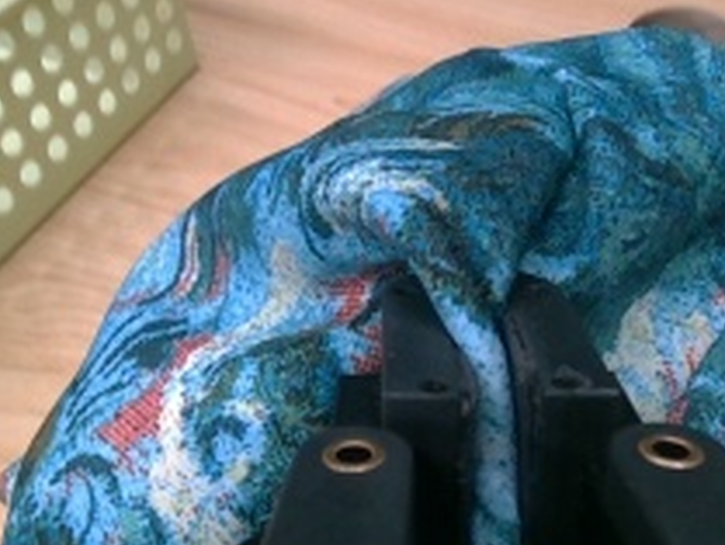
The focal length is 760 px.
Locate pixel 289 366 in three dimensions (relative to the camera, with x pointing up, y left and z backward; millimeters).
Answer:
(-12, 9, -94)

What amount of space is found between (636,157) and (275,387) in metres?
0.074

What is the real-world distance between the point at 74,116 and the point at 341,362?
241 millimetres

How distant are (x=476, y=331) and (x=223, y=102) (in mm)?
277

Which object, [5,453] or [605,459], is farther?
[5,453]

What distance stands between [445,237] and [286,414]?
0.094ft

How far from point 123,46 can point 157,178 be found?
0.054 m

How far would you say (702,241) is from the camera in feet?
0.468

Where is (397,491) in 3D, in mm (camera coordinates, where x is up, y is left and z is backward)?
(-18, -3, -64)

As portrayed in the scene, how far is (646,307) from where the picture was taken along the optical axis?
12.8cm

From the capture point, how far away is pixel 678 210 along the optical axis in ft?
0.423

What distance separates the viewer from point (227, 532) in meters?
0.084

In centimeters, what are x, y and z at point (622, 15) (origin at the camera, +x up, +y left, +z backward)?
(12.0, -12.2, -34.8)

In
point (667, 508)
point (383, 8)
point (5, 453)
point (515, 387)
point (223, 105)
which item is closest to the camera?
point (667, 508)

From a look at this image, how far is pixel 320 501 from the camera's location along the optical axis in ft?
0.206

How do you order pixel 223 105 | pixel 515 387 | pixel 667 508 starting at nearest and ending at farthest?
pixel 667 508 → pixel 515 387 → pixel 223 105

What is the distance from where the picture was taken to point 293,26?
1.220ft

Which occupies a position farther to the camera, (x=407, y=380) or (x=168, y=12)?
(x=168, y=12)

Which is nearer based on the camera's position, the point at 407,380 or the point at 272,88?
the point at 407,380

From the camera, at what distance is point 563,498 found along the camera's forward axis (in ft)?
0.251

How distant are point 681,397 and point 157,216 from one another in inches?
9.11

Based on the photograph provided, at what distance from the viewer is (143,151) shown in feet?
1.065

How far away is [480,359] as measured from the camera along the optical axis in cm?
8.6
